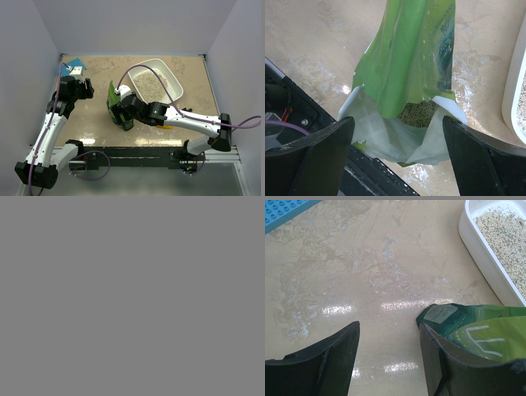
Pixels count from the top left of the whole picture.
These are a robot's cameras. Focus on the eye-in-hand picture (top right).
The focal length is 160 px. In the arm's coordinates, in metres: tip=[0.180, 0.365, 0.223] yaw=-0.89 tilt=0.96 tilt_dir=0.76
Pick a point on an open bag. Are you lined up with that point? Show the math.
Open bag: pixel (407, 61)
Going straight down, the gripper lands at: (397, 119)
Gap right in the picture ≈ 0.013 m
Gap up in the picture ≈ 0.038 m
Picture right, in the arm's axes = (cos(yaw), sin(yaw)) = (cos(-0.89), sin(-0.89)) = (0.629, -0.777)
Picture up, in the arm's axes = (-sin(yaw), cos(yaw)) = (0.777, 0.629)
Move = gap right * picture right + gap up * picture up = 0.013 * (0.629, -0.777) + 0.038 * (0.777, 0.629) = (0.038, 0.014) m
Target = tip + move = (0.180, 0.365) + (0.038, 0.014) = (0.218, 0.379) m
Distance to move = sqrt(0.038^2 + 0.014^2) = 0.040 m
Lined up (within 0.02 m)? 0.040 >= 0.02, so no
